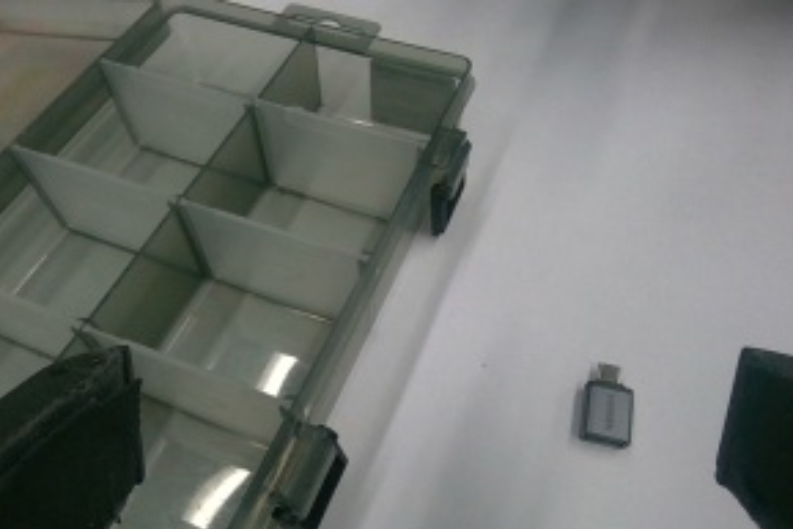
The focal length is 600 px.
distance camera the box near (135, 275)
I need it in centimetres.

17.4 cm

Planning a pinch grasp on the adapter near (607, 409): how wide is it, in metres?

0.015 m

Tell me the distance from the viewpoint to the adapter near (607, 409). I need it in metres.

0.183 m

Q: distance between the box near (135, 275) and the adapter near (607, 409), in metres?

0.148 m

